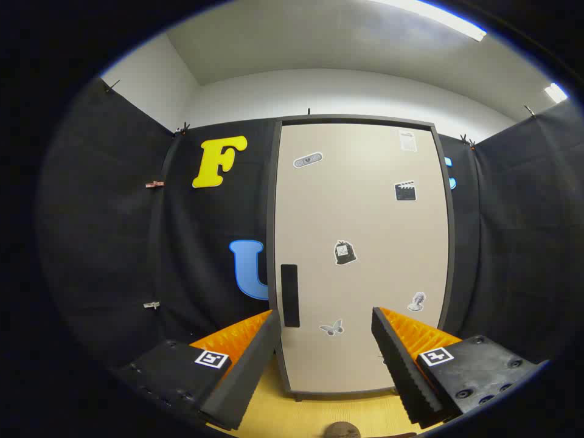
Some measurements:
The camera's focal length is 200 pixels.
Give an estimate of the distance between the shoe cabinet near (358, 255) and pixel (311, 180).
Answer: around 19.0 centimetres
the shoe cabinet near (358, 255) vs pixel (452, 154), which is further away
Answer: pixel (452, 154)
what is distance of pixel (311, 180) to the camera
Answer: around 38.5 centimetres
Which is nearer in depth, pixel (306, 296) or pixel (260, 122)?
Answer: pixel (306, 296)
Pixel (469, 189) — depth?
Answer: around 76.4 centimetres
